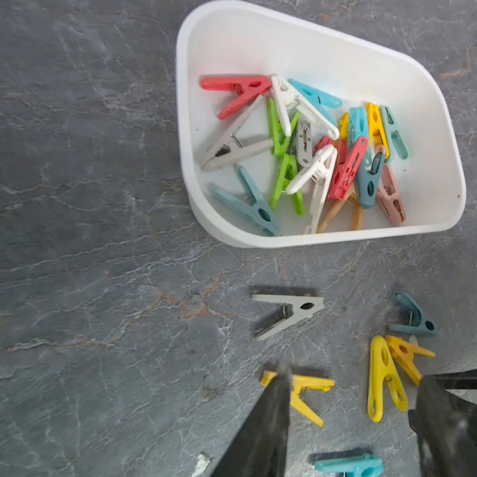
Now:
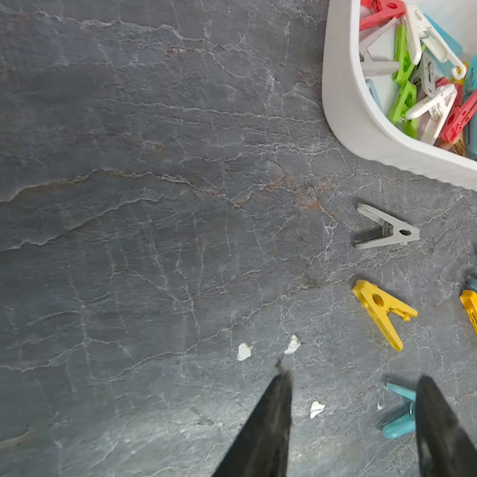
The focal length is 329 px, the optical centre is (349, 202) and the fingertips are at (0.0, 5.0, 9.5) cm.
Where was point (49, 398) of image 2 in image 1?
out of view
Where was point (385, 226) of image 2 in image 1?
[284, 307]
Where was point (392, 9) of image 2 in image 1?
[255, 87]
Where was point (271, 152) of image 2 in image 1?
[143, 275]
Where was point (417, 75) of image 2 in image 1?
[294, 145]
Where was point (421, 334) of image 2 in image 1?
[346, 397]
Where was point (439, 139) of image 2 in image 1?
[329, 200]
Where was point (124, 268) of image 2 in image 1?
out of view
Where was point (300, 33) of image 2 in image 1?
[158, 141]
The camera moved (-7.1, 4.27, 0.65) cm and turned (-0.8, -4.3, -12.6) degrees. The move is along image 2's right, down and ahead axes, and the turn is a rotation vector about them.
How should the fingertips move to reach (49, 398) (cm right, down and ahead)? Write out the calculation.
In image 1: out of view, so can't triangulate
Estimated depth ≈ 14.2 cm
Right of the camera ≈ -13.0 cm
Down from the camera ≈ 7.9 cm
Offset = (right, down, depth) - fingertips = (-13.0, 7.9, 14.2) - (0.0, 5.0, 9.5) = (-13.0, 2.9, 4.7) cm
Would the fingertips close on that exact spot? no
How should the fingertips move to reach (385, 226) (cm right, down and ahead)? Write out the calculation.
In image 1: (284, 307)
Lens distortion: small
Corrected for the turn = (284, 307) rotated by (0.8, 4.3, 12.6) degrees = (289, 287)
Parallax in x = 289 - 385 = -96 px
Pixels from centre = 289 - 349 = -60 px
Depth = (focal length × move right - pixels from centre × move ahead) / parallax = (329 × (-7.1) - (-60) × 0.65) / (-96) = (-2335.9 - (-39)) / (-96) = -2296.9 / (-96) = 23.9 cm
Right of the camera ≈ 2.6 cm
Down from the camera ≈ 1.6 cm
Offset = (right, down, depth) - fingertips = (2.6, 1.6, 23.9) - (0.0, 5.0, 9.5) = (2.6, -3.4, 14.4) cm
Would the fingertips close on that exact spot? no
